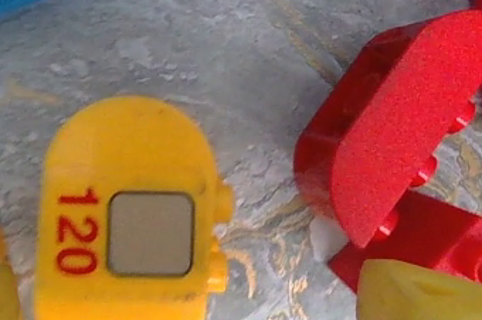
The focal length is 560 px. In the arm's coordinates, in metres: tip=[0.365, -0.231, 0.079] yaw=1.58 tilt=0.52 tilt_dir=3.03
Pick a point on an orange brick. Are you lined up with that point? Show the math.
Orange brick: pixel (126, 238)
Going straight down, the gripper lands at: (176, 253)
Gap right in the image ≈ -0.011 m
Gap up in the image ≈ 0.003 m
Image right, in the arm's axes = (cos(yaw), sin(yaw)) = (cos(1.58), sin(1.58)) = (-0.009, 1.000)
Image up, in the arm's axes = (-sin(yaw), cos(yaw)) = (-1.000, -0.009)
Move = gap right × image right + gap up × image up = -0.011 × (-0.009, 1.000) + 0.003 × (-1.000, -0.009) = (-0.003, -0.011) m
Goal = tip + move = (0.365, -0.231) + (-0.003, -0.011) = (0.362, -0.242) m
Distance to move = √((-0.003)² + (-0.011)²) = 0.011 m
Lined up (within 0.02 m)? 0.011 < 0.02, so yes
